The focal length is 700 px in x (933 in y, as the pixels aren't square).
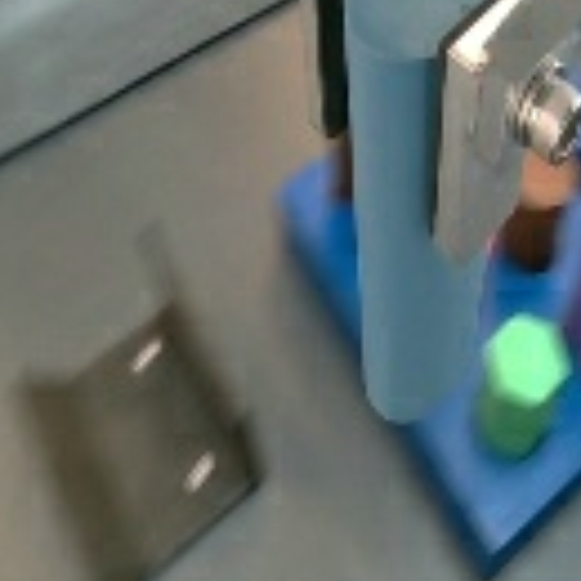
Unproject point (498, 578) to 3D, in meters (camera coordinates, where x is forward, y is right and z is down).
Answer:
(0.402, 0.123, 0.129)

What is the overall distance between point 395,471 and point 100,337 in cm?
21.5

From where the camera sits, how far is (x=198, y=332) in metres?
0.43

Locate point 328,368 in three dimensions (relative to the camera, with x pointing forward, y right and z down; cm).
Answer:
(47.2, 2.6, 4.0)

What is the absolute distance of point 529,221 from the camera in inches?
15.69

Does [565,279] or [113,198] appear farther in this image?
[113,198]

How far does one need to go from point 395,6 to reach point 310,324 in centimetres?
37.0

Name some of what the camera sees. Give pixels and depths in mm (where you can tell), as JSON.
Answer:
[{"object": "post", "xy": [399, 167]}, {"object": "green peg", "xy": [525, 386], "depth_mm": 343}, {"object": "board", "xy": [534, 471], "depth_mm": 378}, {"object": "fixture", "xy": [145, 435], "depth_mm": 458}]

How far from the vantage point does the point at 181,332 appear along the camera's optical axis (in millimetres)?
454

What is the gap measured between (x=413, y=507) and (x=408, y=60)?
34.1 centimetres

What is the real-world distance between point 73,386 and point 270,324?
131 mm

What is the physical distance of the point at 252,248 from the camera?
20.47 inches

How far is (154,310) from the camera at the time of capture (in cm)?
50.5

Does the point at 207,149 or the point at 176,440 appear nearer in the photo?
the point at 176,440

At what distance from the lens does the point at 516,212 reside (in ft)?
1.32

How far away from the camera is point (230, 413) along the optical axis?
408 millimetres

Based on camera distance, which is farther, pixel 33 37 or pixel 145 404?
pixel 33 37

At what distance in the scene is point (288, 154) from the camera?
0.55 m
